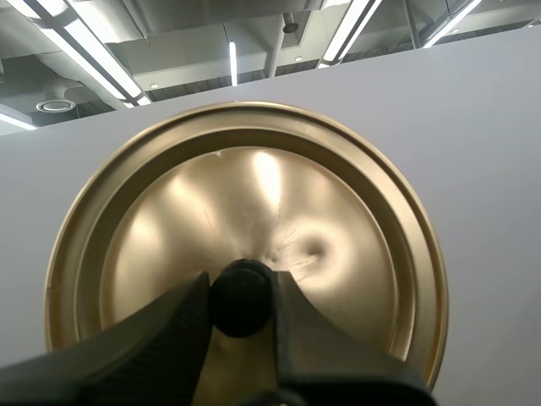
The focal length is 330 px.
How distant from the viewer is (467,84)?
454 mm

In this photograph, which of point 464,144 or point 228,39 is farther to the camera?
point 228,39

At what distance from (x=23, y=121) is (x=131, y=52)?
56.19 inches

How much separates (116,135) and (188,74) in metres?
3.289

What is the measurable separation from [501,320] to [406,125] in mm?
315

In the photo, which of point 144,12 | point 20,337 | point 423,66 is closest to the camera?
point 20,337

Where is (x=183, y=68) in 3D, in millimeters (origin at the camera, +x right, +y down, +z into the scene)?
(-924, -1328, 3236)

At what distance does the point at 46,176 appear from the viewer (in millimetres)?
390

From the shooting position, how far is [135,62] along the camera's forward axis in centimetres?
300.5

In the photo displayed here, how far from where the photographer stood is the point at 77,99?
3321 millimetres

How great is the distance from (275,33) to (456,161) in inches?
115.29

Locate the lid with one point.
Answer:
(254,194)

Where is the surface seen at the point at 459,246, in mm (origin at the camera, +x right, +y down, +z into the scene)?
(258, 63, 461)

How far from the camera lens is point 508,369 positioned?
471 mm

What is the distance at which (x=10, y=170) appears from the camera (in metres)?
0.390

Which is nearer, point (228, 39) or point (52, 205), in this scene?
point (52, 205)

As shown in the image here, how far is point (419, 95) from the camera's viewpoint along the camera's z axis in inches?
17.52

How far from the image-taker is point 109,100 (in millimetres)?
3357
